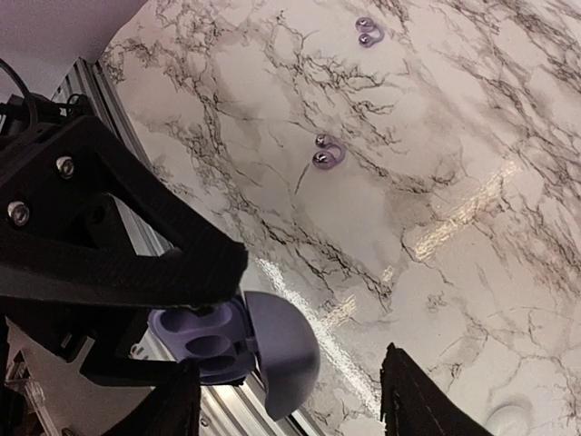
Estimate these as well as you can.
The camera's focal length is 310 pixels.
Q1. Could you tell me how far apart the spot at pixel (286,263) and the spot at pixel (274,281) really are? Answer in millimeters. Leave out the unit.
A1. 19

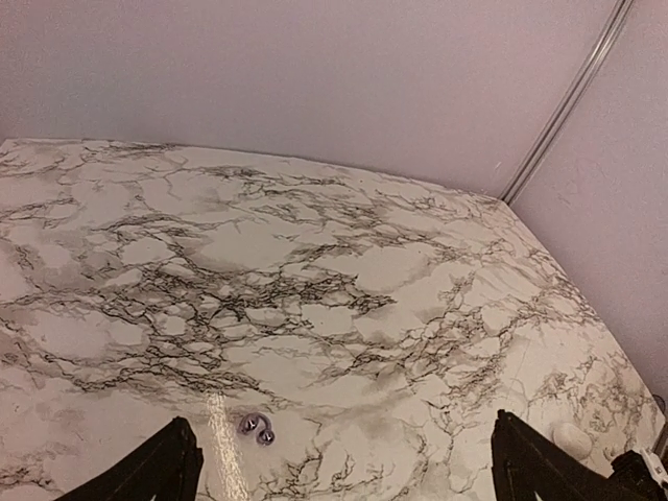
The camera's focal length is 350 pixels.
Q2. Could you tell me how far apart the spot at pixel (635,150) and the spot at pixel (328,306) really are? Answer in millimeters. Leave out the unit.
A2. 777

